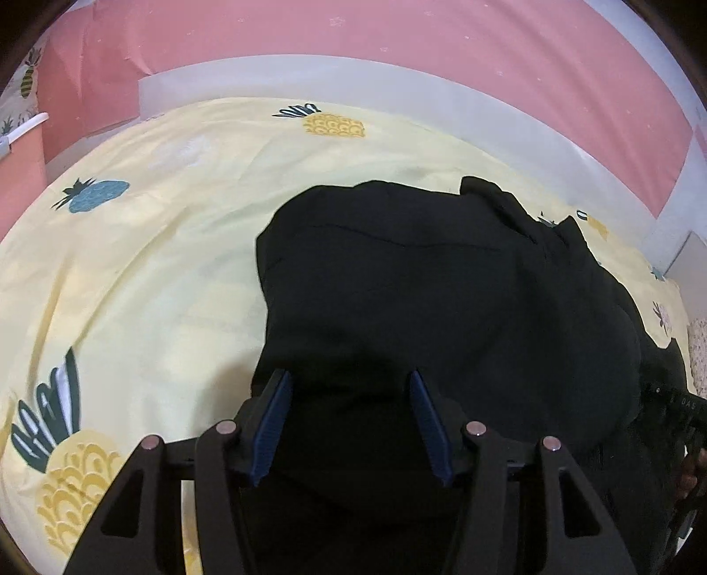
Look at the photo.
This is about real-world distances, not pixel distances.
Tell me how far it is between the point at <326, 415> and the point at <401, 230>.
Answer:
That's roughly 4.7 inches.
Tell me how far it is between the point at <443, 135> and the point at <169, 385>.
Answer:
That's roughly 24.7 inches.
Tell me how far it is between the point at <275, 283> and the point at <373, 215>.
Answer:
That's roughly 3.1 inches.
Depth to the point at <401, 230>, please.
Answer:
6.6 inches from the camera.
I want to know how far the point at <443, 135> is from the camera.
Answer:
19.1 inches.
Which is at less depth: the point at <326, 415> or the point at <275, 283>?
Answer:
The point at <326, 415>, it seems.
